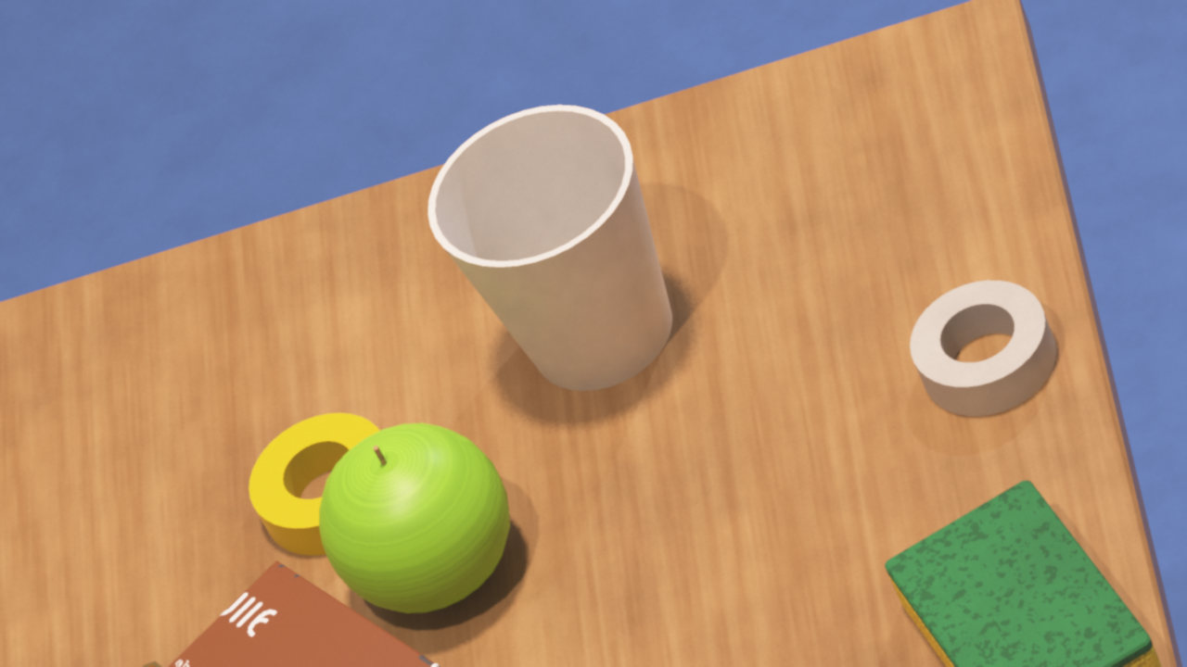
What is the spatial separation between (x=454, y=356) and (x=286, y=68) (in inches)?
61.08

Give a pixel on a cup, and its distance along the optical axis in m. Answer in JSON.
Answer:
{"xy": [544, 207], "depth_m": 2.139}

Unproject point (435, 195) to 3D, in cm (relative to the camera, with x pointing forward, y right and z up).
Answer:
(209.5, -6.7, 5.9)

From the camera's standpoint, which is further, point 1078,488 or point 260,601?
point 1078,488

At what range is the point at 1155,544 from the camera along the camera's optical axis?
3.13 m

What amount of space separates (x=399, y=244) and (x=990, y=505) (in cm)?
36.6

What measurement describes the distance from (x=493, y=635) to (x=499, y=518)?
5.0 cm

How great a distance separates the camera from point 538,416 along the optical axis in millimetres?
2128

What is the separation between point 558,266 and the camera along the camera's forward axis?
6.739 ft

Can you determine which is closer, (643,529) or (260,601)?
(260,601)

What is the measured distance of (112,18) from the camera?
12.465ft

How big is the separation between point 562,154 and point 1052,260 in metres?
0.21

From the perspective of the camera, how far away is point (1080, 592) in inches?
76.18

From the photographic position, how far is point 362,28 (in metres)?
3.70

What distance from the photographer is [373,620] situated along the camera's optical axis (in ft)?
6.83

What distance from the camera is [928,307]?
2.07 m

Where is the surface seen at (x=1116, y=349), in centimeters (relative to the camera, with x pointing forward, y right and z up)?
(324.9, 34.2, -1.1)

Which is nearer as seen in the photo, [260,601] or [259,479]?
[260,601]
